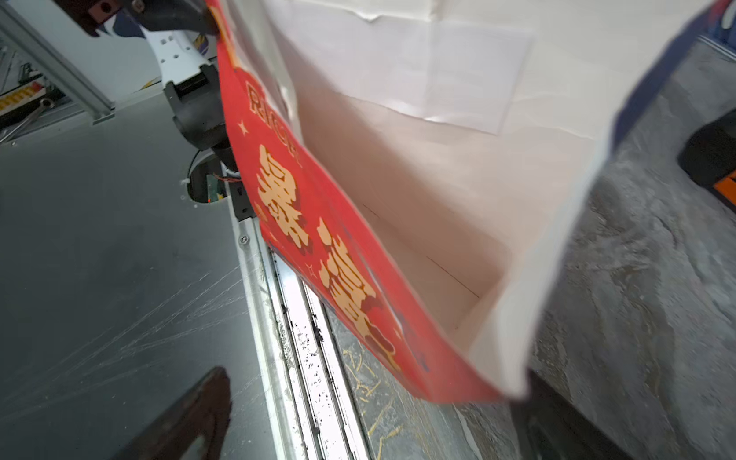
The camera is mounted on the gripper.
how far away is the spot at <325, 237> from the camera in this shot

17.4 cm

how far away is the spot at <217, 163> from the camera in this shot

48.2 cm

how far away is the spot at <307, 326> from the camera in this shot

36.4 cm

how far away is the spot at <78, 311> from the camera in this shot

40.8 cm

how far away is the spot at <660, 266> from the camera in this shot

33.8 cm

how far away is the spot at <605, 295> from the camera in this shot

33.3 cm

